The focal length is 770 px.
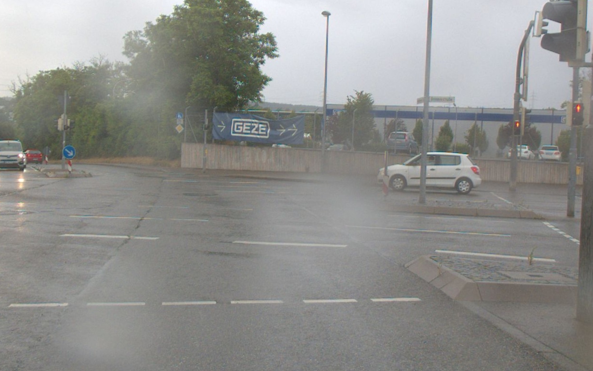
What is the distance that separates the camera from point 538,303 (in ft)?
26.2

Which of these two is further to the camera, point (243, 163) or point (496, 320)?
point (243, 163)

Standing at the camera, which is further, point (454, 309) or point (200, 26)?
point (200, 26)

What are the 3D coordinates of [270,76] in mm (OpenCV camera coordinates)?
(-1664, -6604, 49077)

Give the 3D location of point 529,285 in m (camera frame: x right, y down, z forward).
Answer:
(2.41, 0.99, 8.22)

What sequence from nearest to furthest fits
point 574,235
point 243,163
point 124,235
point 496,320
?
point 496,320
point 124,235
point 574,235
point 243,163

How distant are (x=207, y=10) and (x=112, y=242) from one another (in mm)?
37980

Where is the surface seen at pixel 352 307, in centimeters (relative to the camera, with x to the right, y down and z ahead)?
(53, 110, 744)

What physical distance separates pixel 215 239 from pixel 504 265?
4940 millimetres

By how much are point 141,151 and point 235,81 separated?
1785 centimetres

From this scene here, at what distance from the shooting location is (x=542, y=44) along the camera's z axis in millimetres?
7070

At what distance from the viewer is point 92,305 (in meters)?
7.24

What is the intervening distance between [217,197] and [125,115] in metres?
51.4

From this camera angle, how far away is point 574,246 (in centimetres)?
1318

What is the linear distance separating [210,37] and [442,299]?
1613 inches

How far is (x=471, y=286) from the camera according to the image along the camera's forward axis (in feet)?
26.7

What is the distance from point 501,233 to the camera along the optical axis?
14.8 m

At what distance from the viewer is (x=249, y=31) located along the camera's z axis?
171 feet

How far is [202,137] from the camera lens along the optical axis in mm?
49178

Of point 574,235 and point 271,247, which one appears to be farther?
point 574,235

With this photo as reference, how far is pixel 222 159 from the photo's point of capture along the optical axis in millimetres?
45068

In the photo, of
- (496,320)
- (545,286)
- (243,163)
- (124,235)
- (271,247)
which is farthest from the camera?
(243,163)

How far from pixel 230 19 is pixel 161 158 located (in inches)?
505
